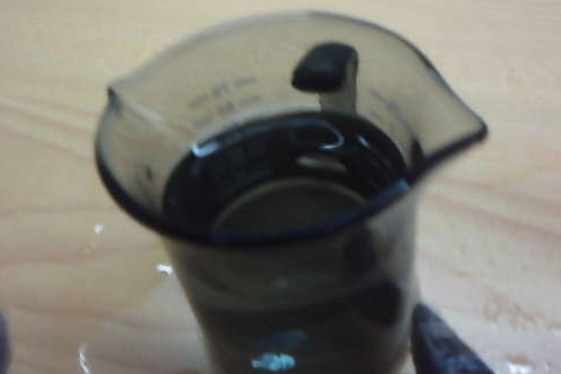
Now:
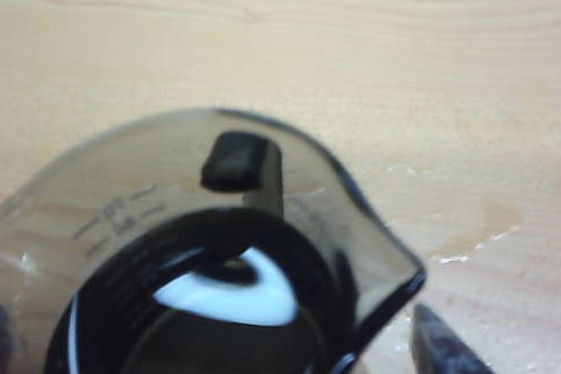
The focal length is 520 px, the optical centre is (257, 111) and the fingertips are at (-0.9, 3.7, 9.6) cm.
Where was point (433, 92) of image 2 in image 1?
[489, 53]
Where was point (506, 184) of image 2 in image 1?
[551, 131]
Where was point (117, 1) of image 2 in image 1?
out of view
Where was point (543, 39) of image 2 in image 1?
out of view
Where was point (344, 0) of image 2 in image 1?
out of view
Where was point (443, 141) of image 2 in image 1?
[495, 94]
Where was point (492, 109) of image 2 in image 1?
[543, 70]
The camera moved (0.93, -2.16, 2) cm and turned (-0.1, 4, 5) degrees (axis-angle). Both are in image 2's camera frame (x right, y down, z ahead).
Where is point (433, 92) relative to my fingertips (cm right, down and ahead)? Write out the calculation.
Same point in image 1: (489, 53)
Lens distortion: small
Corrected for the turn = (489, 53) rotated by (0.1, -4, -5) degrees = (441, 36)
Disparity in y = 36 - 92 = -56 px
Pixels from centre = 36 - 111 = -75 px
Depth = (focal length × move down - pixels from centre × move ahead) / disparity = (520 × (-2.16) - (-75) × 2) / (-56) = (-1123.2 - (-150)) / (-56) = -973.2 / (-56) = 17.4 cm
Right of the camera = (x - centre x) × depth / focal length = (433 - 257) × 17.4 / 520 = 5.9 cm
Down from the camera = (y - centre y) × depth / focal length = (92 - 111) × 17.4 / 520 = -0.6 cm
Offset = (right, down, depth) - fingertips = (5.9, -0.6, 17.4) - (-0.9, 3.7, 9.6) = (6.8, -4.3, 7.8) cm
Would closing now pinch that exact spot? no
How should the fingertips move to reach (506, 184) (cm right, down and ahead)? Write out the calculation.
Same point in image 1: (551, 131)
Lens distortion: small
Corrected for the turn = (551, 131) rotated by (0.1, -4, -5) degrees = (505, 106)
Disparity in y = 106 - 184 = -78 px
Pixels from centre = 106 - 111 = -5 px
Depth = (focal length × move down - pixels from centre × move ahead) / disparity = (520 × (-2.16) - (-5) × 2) / (-78) = (-1123.2 - (-10)) / (-78) = -1113.2 / (-78) = 14.3 cm
Right of the camera = (x - centre x) × depth / focal length = (506 - 257) × 14.3 / 520 = 6.8 cm
Down from the camera = (y - centre y) × depth / focal length = (184 - 111) × 14.3 / 520 = 2.0 cm
Offset = (right, down, depth) - fingertips = (6.8, 2.0, 14.3) - (-0.9, 3.7, 9.6) = (7.7, -1.7, 4.7) cm
Would closing now pinch that exact spot? no
